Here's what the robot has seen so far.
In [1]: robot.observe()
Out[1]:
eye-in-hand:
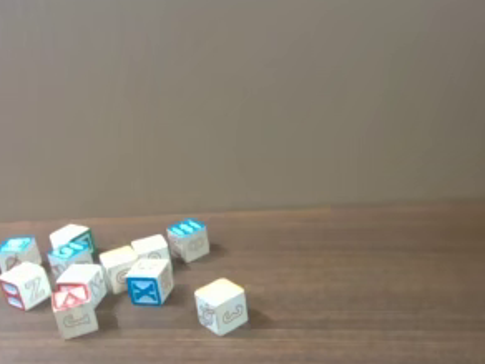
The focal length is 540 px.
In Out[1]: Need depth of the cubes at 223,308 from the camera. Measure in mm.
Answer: 410
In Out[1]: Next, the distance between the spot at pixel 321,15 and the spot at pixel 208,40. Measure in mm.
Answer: 119
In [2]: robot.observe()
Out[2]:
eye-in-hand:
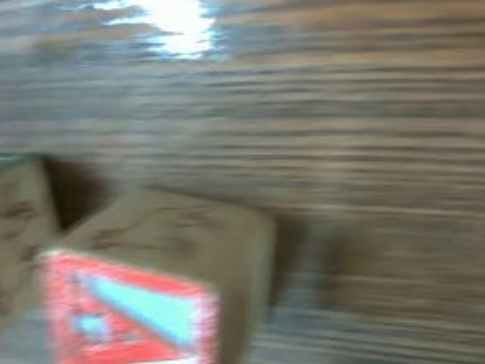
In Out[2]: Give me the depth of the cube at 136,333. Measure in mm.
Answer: 85
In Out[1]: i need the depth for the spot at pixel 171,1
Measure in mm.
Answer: 566
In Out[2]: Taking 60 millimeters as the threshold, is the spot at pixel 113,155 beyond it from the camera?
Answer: Yep
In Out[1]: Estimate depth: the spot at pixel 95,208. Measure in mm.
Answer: 676
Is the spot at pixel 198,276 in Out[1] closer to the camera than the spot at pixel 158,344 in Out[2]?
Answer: Nope
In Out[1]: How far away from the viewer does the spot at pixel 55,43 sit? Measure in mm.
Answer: 602
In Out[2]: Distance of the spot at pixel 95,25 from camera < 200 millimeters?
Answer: Yep
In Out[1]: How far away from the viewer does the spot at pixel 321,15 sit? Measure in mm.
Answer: 549
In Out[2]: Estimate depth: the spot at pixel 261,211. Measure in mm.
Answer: 106
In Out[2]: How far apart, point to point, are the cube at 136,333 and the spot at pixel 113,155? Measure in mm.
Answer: 41
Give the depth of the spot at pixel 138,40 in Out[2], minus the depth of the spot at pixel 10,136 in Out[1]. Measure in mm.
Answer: -552
